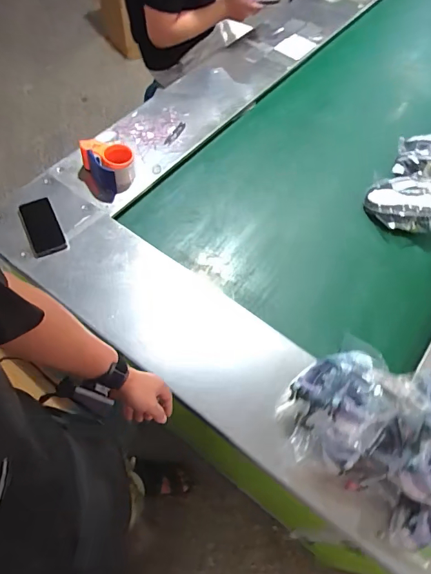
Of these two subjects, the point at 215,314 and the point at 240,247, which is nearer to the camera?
the point at 215,314

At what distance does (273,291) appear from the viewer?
99.6 cm

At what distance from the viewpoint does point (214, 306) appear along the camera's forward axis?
94.7 centimetres

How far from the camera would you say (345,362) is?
767 mm

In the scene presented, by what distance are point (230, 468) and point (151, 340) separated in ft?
2.403

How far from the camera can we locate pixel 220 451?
4.627ft

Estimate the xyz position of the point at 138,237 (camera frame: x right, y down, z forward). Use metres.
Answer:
(-0.191, -0.124, 1.012)

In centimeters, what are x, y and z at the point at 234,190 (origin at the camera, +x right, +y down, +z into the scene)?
(5.3, -26.9, 113.8)

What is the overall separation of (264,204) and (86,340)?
684mm

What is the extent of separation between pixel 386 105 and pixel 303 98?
0.272 meters

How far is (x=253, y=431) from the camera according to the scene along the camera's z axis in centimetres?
78.6

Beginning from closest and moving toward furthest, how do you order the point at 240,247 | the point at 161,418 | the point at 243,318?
the point at 161,418 < the point at 243,318 < the point at 240,247

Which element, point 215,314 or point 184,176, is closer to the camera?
point 215,314

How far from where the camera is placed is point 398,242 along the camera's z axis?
106.3 cm

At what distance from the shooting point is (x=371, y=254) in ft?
3.515

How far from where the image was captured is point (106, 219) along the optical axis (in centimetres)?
103.0

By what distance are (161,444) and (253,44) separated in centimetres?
144.1

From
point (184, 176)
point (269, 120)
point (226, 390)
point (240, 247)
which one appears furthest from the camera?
point (269, 120)

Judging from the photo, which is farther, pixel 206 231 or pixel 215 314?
pixel 206 231

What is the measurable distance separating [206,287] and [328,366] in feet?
1.125

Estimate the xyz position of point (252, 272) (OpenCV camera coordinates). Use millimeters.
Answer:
(91, -36, 1006)

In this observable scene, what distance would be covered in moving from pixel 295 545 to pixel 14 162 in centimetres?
214.7

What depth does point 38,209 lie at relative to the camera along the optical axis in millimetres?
1035
